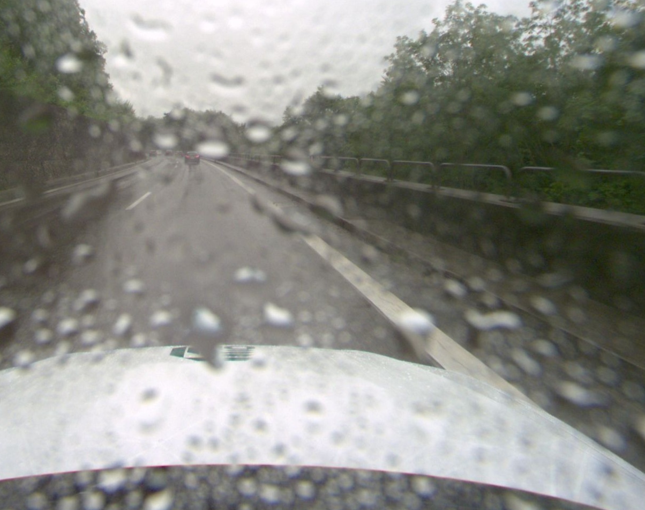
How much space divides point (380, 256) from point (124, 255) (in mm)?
3670

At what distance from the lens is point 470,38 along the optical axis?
2874 cm

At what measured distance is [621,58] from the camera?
2123 cm

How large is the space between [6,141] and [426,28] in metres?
23.2

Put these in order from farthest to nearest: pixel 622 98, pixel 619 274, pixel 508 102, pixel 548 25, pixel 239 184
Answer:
pixel 508 102 → pixel 548 25 → pixel 239 184 → pixel 622 98 → pixel 619 274

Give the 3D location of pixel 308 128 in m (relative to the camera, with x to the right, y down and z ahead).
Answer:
(-1.87, -14.63, 61.01)

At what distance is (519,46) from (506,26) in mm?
1574

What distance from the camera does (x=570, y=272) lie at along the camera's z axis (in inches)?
219

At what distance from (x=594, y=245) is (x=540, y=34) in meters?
23.2

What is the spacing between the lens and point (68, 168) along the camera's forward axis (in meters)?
26.7

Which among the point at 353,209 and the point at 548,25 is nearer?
the point at 353,209

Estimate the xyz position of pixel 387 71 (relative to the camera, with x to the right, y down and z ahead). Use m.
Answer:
(3.98, -11.56, 33.37)

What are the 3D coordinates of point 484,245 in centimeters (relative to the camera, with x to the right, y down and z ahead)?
(185, -18, 700)

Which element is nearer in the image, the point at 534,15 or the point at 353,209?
the point at 353,209

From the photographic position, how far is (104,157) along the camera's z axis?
38.3 m

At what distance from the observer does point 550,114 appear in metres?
31.2

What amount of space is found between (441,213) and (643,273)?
339 centimetres

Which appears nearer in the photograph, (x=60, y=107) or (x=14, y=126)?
(x=14, y=126)

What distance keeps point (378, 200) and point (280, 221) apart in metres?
2.07

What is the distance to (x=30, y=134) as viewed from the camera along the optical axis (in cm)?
2159

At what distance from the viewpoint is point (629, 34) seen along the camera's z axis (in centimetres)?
1936

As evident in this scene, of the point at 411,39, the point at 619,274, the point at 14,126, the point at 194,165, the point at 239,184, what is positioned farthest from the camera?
the point at 194,165

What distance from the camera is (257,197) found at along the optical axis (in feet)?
55.0
